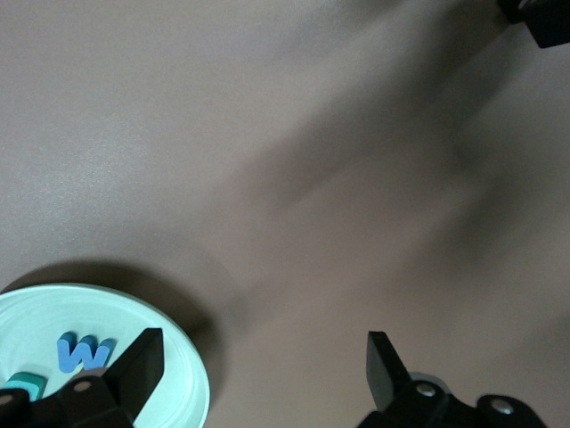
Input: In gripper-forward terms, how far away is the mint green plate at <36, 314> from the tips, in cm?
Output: Measured along the approach axis, the fingertips are short of the mint green plate at <36, 314> by 9.4 centimeters.
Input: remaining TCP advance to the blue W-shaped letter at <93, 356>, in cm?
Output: Ignoring sideways offset, the blue W-shaped letter at <93, 356> is ahead of the fingertips along the tool axis by 10.4 centimeters.
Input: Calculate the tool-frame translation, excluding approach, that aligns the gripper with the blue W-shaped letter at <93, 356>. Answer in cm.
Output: In the end effector's frame, pointing the fingers straight at the blue W-shaped letter at <93, 356> calls for a shift of 14.5 centimeters left and 5.8 centimeters down.
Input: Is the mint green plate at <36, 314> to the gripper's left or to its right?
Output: Relative to the end effector, the mint green plate at <36, 314> falls on the left.
